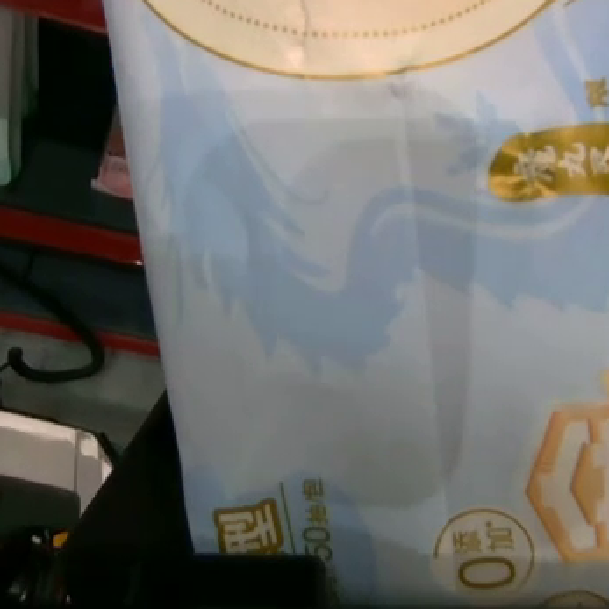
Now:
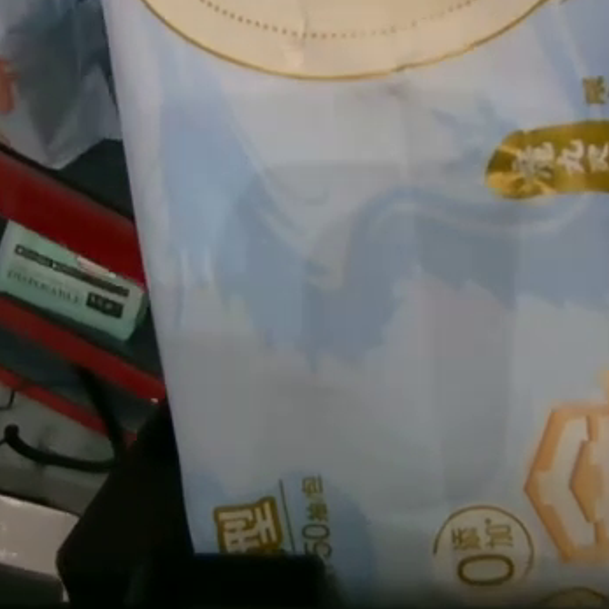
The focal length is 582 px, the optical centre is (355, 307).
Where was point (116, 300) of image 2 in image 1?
out of view
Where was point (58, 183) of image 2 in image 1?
out of view
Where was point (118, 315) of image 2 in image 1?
out of view
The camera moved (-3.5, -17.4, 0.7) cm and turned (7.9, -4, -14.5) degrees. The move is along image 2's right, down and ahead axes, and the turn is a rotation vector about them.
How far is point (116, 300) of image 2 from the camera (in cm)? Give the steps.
Match in image 1: out of view, so can't triangulate
Depth ~ 69.4 cm
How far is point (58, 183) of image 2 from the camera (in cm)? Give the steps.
Match in image 1: out of view, so can't triangulate
Depth ~ 35.0 cm
